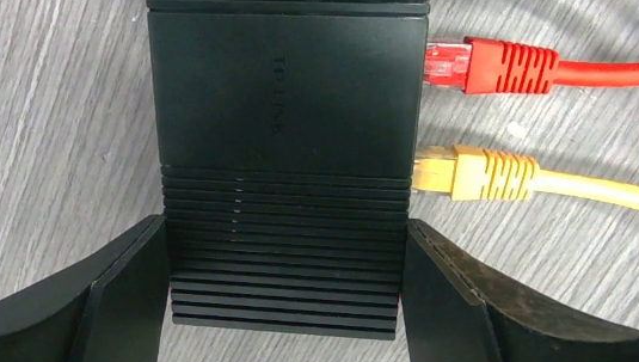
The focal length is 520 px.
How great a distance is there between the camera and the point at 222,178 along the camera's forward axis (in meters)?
0.129

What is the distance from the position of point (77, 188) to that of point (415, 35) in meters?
0.122

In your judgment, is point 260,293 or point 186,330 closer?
point 260,293

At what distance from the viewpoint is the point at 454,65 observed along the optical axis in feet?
0.424

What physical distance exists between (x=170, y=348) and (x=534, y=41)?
0.516ft

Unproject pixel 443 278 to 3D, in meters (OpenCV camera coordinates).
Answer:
(0.024, 0.019, 0.102)

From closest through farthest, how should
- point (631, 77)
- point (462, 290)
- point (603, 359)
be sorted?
point (603, 359)
point (462, 290)
point (631, 77)

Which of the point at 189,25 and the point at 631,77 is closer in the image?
the point at 189,25

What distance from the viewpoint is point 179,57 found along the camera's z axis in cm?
11.8

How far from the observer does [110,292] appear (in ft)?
0.307

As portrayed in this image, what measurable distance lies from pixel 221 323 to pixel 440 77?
0.292ft

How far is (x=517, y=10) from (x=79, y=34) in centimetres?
13.2

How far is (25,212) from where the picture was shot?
0.172 metres

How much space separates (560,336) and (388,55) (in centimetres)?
7.1

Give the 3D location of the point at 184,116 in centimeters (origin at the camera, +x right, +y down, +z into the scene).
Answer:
(-3.3, -1.6, 12.4)

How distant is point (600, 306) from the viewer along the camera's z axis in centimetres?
17.3

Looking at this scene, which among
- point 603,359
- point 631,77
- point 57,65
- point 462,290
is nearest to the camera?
point 603,359

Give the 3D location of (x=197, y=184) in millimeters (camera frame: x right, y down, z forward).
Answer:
(-31, 1, 130)

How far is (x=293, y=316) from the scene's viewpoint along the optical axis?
5.55 inches

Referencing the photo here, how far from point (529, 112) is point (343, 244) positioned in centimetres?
7.2

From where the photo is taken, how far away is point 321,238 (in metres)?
0.133

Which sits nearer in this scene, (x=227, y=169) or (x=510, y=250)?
(x=227, y=169)

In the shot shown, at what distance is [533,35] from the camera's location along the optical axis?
151 millimetres
